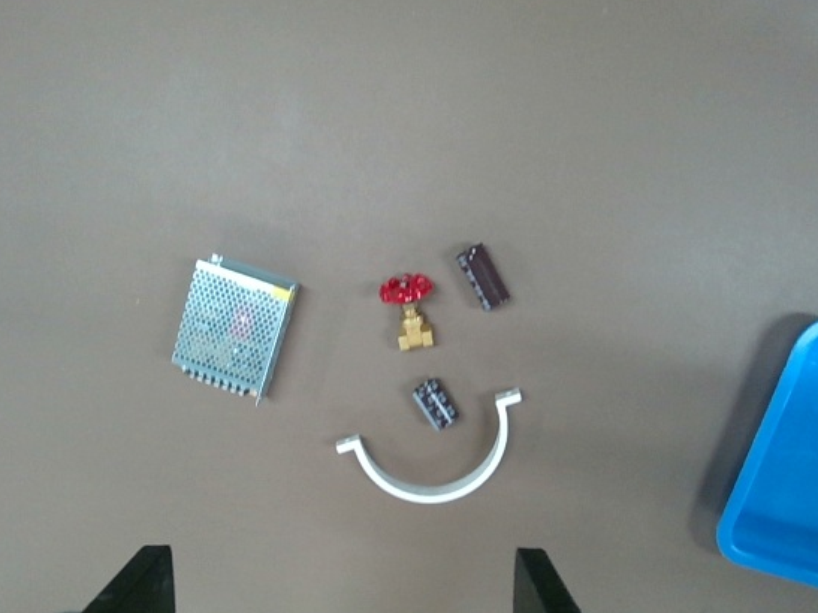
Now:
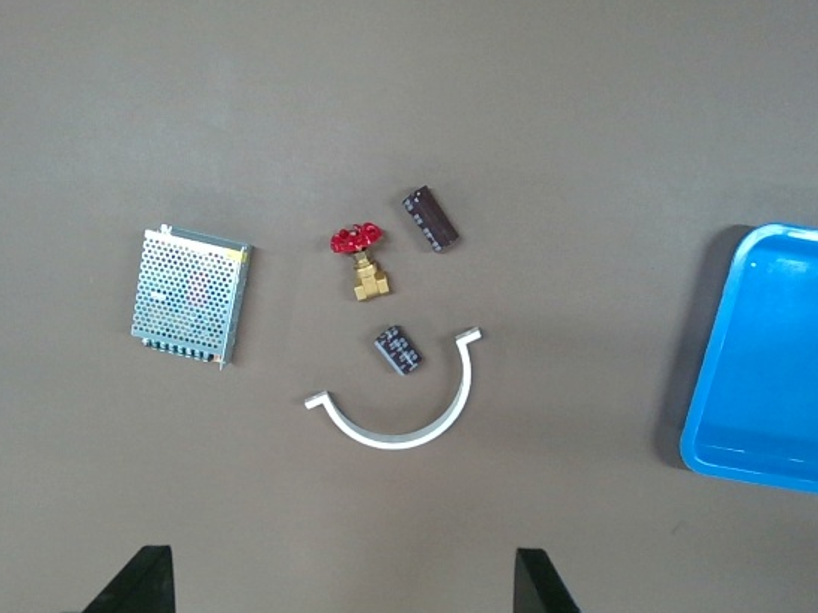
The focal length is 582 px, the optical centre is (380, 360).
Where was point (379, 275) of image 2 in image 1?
[424, 328]
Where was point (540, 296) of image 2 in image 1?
[586, 365]
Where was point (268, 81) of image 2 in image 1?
[333, 124]
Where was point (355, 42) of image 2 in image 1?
[425, 93]
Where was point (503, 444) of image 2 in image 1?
[532, 509]
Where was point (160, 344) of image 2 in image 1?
[199, 374]
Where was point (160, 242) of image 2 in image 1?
[210, 274]
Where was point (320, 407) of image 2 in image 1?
[351, 452]
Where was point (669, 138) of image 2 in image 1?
[737, 218]
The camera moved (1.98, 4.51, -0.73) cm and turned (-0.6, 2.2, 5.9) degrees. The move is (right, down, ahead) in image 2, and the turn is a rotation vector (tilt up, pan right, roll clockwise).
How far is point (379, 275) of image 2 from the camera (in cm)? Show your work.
Same point in image 1: (424, 328)
Lens distortion: small
Without the rotation = (424, 328) rotated by (0.6, -2.2, -5.9) degrees = (398, 319)
Parallax in y = 319 − 275 = 44 px
Pixels from centre = 319 − 360 = -41 px
Depth = (focal length × move down − pixels from centre × move ahead) / parallax = (582 × 4.51 − (-41) × (-0.73)) / 44 = (2624.82 − 29.93) / 44 = 2594.89 / 44 = 59.0 cm
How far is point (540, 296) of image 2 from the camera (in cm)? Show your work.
Same point in image 1: (586, 365)
Lens distortion: small
Without the rotation = (586, 365) rotated by (0.6, -2.2, -5.9) degrees = (560, 339)
Parallax in y = 339 − 296 = 43 px
Pixels from centre = 339 − 360 = -21 px
Depth = (focal length × move down − pixels from centre × move ahead) / parallax = (582 × 4.51 − (-21) × (-0.73)) / 43 = (2624.82 − 15.33) / 43 = 2609.49 / 43 = 60.7 cm
